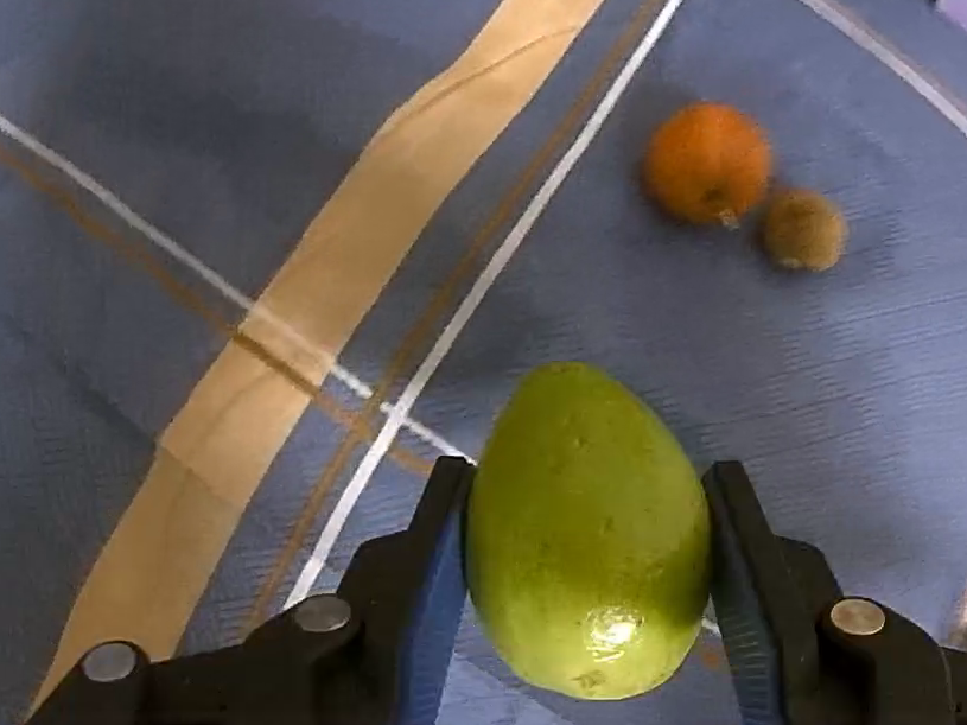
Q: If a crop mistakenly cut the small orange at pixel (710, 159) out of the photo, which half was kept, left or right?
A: left
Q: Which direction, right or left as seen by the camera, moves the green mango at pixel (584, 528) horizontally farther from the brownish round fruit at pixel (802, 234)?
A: left
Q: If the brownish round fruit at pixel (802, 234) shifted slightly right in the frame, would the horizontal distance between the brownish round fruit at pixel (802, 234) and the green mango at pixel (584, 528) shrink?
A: no
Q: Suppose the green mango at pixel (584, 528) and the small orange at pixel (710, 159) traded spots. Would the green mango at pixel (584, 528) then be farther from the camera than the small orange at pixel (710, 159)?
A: yes
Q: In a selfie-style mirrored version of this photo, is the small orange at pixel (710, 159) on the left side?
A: yes
